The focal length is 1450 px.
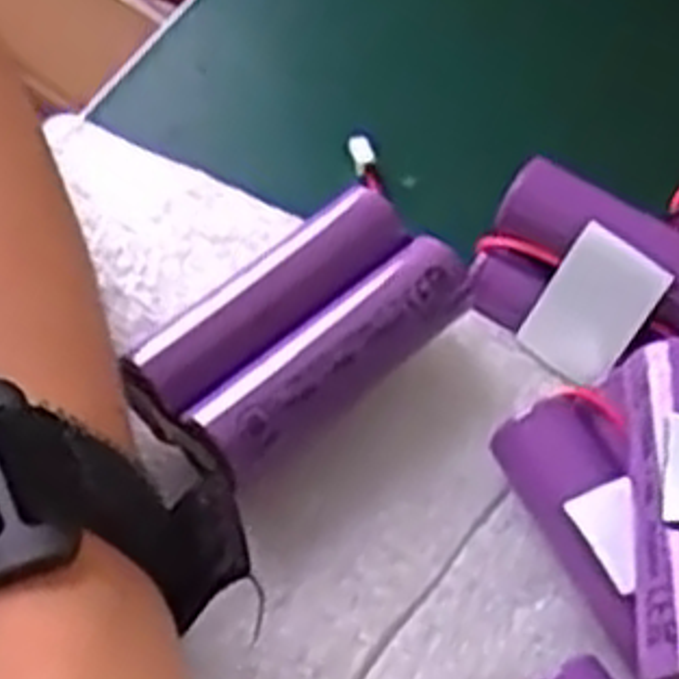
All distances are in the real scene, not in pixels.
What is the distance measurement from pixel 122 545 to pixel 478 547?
8.6cm

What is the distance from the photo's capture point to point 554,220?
12.01 inches

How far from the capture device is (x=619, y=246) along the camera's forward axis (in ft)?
0.978

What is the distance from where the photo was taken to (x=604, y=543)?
0.261 metres

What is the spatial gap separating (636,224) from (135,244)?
0.349 ft

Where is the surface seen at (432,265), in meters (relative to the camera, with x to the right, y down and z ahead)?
(0.018, -0.014, 0.293)

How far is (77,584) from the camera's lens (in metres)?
0.209

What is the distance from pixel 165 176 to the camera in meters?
0.334

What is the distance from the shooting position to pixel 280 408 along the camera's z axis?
0.271 metres

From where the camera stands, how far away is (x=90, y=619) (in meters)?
0.208

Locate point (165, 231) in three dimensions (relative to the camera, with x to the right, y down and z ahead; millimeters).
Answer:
(-39, -24, 325)

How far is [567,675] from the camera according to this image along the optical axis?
0.827 feet

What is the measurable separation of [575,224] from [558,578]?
2.85 inches

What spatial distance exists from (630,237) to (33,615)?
0.152m

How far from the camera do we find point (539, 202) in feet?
1.001

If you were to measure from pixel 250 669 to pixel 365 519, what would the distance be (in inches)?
1.52

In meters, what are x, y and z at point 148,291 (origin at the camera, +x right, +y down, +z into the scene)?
(-0.042, -0.010, 0.316)

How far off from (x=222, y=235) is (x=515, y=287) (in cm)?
6.5
